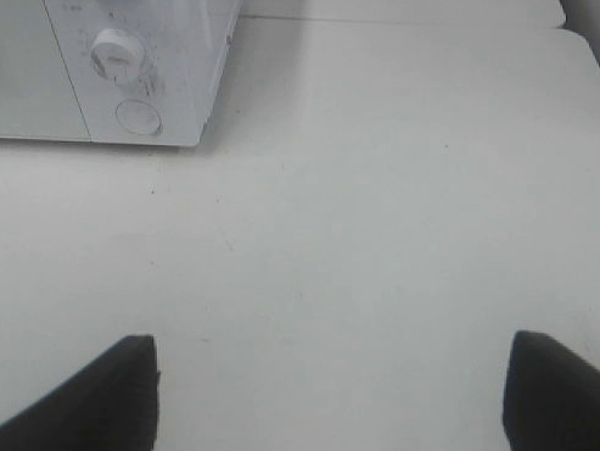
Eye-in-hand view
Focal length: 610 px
How far back from the lens is point (191,31) (cm)? Tell me briefly. It's 48.3 centimetres away.
Is point (296,380) nearer than 100 centimetres to the camera or not? yes
What distance separates point (560,187) from the camera (cm)? Tell me briefly. Its depth is about 51.7 centimetres.
What distance separates point (143,10) from the camera (cm)? Tell me briefly. The camera is 44.1 centimetres from point (143,10).
How far is it from point (337,296) over to point (296,380) (cm)? Tell me briefly. I get 7.2 centimetres.
How far away from the viewer does point (337,296) sit (cm)? Tell me briefly. 44.2 centimetres, roughly.
From this vantage point, how far off is point (510,288) (cm)? Tell me briefly. That's 44.5 centimetres.
What's the z-distance of point (483,387) from the camera (cm)? Tell me briefly. About 39.2 centimetres from the camera.
